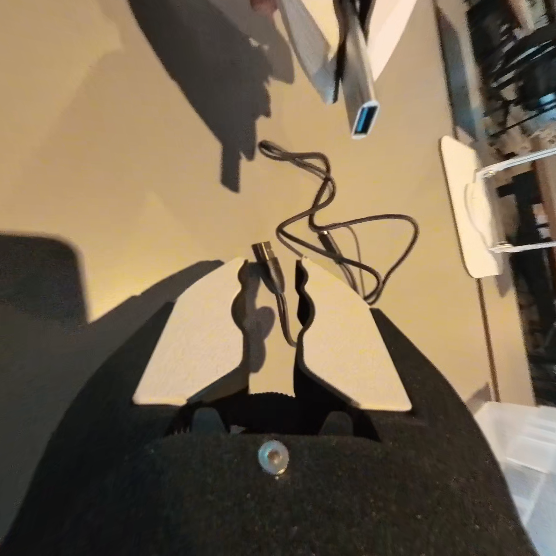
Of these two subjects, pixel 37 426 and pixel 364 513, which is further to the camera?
pixel 37 426

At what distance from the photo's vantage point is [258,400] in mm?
165

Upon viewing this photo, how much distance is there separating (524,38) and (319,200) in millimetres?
3265

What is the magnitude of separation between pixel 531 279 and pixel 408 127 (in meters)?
1.547

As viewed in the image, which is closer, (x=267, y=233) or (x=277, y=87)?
(x=267, y=233)

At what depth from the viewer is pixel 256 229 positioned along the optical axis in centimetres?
18.4

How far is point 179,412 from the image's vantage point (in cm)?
6.1

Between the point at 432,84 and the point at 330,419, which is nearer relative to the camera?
the point at 330,419

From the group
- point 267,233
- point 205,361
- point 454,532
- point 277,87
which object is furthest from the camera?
point 277,87

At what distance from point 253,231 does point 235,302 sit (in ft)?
0.316

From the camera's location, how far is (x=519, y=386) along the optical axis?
43.5 cm

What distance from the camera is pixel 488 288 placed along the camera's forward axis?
42.5 centimetres

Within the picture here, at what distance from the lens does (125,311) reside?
0.130 meters

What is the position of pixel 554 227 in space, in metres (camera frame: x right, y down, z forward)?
(1.281, -0.237, 1.231)

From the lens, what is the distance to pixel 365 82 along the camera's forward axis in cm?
9.3

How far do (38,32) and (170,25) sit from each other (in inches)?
3.10

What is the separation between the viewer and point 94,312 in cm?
12.2

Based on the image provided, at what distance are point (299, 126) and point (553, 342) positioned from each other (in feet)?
5.487

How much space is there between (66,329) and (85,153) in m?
0.090

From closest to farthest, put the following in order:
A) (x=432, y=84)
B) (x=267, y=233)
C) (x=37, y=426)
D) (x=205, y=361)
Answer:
(x=205, y=361) → (x=37, y=426) → (x=267, y=233) → (x=432, y=84)

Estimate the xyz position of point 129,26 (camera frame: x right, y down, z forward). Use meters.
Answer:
(-0.091, -0.153, 0.153)

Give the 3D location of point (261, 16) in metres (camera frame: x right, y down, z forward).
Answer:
(-0.015, -0.225, 0.219)

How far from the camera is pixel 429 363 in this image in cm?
7.6
